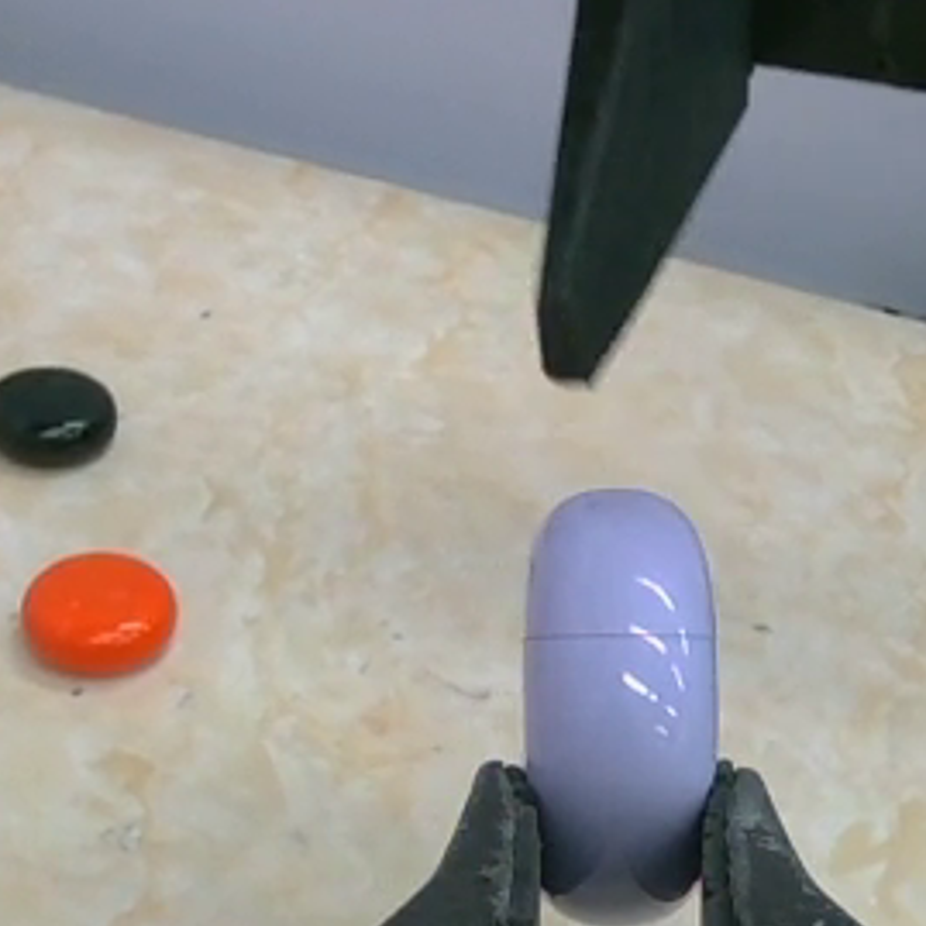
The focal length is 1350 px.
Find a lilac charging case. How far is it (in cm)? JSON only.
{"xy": [621, 604], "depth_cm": 13.3}
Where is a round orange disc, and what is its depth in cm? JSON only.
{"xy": [101, 611], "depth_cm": 44.1}
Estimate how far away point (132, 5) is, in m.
0.764
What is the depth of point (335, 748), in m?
0.442
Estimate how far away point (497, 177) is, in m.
0.790
